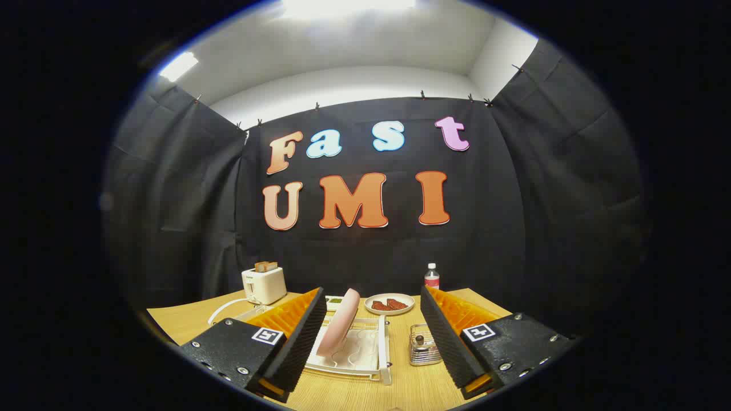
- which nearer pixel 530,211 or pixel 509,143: Pixel 530,211.
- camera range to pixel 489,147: 86 centimeters.
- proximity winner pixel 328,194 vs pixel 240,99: Pixel 328,194.
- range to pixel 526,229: 72 centimeters.
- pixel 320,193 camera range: 94 centimeters.
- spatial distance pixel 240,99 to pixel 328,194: 183 centimeters.
